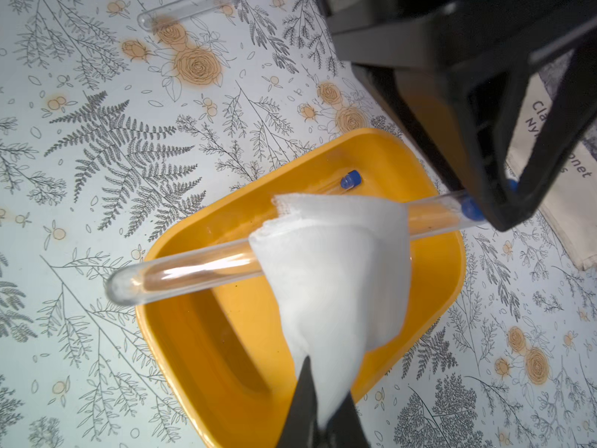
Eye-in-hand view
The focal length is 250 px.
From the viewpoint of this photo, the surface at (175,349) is 17.1cm away.
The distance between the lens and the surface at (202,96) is 26.2cm.
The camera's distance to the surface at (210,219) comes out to 18.6cm.
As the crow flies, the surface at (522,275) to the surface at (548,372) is 11.3cm.
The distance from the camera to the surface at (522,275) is 30.6cm.
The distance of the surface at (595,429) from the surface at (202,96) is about 59.4cm.
